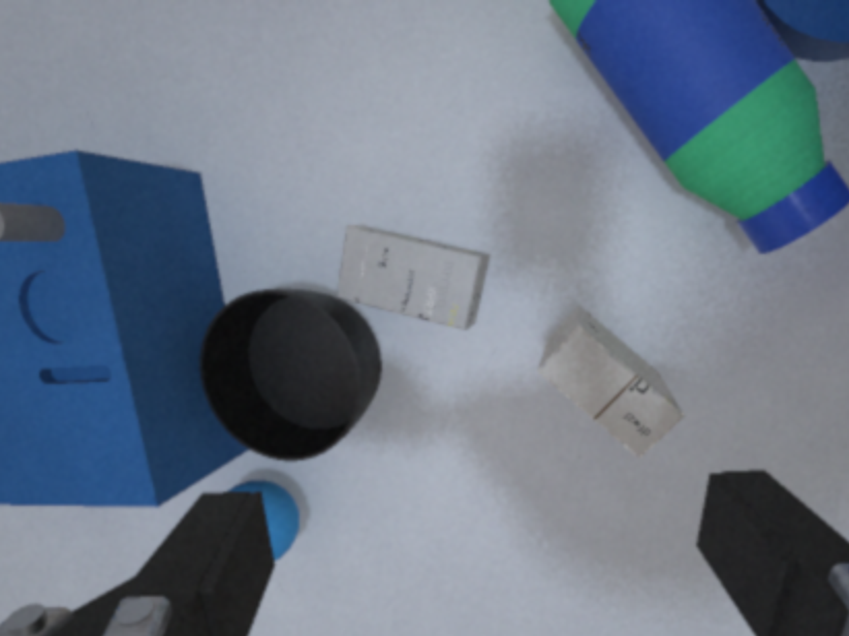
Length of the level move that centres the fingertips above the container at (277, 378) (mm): 99 millimeters
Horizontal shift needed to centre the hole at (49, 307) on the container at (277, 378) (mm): 77 millimeters
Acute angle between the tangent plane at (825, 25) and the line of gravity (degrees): 90 deg
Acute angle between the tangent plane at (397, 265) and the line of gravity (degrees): 90 deg
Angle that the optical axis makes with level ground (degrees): 72 deg
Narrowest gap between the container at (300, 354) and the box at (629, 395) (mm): 70 millimeters
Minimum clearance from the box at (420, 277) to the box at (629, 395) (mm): 31 millimeters
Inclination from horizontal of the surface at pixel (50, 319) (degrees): 0 deg
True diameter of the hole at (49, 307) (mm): 27 millimeters
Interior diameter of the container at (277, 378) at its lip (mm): 67 millimeters
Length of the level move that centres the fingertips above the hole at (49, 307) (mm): 174 millimeters
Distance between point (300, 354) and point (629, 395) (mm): 147 millimeters
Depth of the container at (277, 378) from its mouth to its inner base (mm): 28 millimeters
